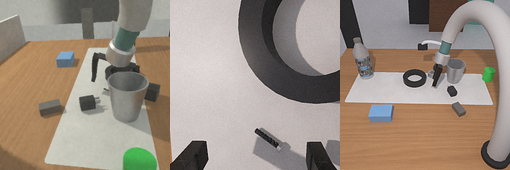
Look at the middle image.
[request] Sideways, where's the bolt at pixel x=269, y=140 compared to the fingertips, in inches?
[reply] 0.3 inches right.
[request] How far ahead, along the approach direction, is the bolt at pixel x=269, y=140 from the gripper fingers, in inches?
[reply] Roughly 0.7 inches.
